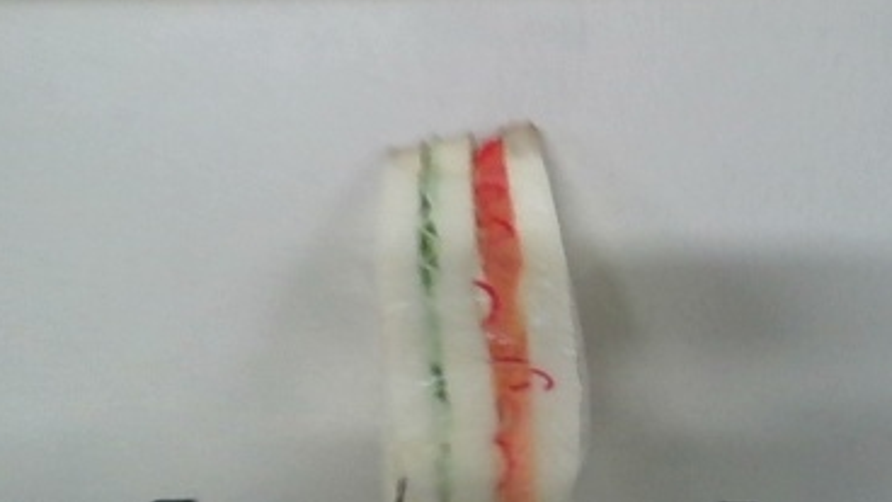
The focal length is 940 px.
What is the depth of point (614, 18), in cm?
28.2
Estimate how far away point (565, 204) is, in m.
0.289
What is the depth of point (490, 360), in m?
0.231
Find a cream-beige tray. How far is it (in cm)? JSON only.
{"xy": [69, 258], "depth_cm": 28.5}
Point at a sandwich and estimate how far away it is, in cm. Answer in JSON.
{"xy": [473, 406], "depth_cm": 22.4}
